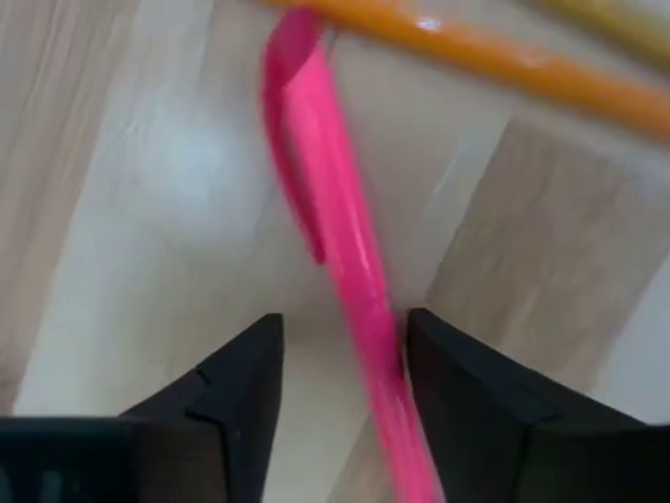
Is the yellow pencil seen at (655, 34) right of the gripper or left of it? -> right
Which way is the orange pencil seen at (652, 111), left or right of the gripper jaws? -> right
